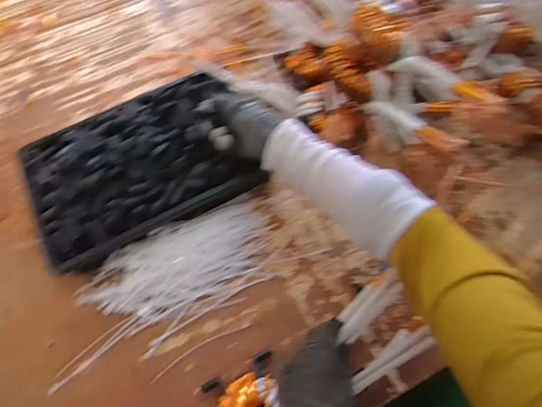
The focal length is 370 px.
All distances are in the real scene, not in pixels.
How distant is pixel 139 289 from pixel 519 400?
1.398ft

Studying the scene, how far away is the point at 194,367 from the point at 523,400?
14.16 inches

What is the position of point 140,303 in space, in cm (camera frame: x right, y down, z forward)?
(-18.2, 13.9, 50.5)

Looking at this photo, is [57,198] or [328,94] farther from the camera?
[328,94]

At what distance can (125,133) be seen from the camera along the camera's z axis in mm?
567

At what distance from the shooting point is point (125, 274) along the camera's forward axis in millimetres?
517

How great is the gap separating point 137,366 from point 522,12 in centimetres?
84.4

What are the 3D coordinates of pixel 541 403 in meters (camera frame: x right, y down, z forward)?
(0.169, 0.126, 0.246)

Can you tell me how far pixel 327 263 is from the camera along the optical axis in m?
0.549

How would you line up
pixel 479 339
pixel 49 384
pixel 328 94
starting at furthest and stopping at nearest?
pixel 328 94 > pixel 49 384 > pixel 479 339

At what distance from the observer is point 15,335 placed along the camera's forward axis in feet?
1.602

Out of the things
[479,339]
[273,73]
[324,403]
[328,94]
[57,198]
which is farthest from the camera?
[273,73]

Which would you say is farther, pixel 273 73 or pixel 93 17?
pixel 93 17

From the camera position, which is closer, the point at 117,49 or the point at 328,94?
the point at 328,94

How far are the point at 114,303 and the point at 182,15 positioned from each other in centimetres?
64.3

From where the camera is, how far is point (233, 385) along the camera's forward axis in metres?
0.436

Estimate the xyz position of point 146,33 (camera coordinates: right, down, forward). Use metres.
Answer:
(-0.273, -0.370, 0.792)

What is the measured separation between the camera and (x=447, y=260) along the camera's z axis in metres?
0.347

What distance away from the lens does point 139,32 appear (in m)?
0.792

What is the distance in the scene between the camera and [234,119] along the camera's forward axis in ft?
1.627

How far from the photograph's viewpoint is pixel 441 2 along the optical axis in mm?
741

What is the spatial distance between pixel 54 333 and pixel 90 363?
6.9cm

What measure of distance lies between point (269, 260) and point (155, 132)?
26.6 cm
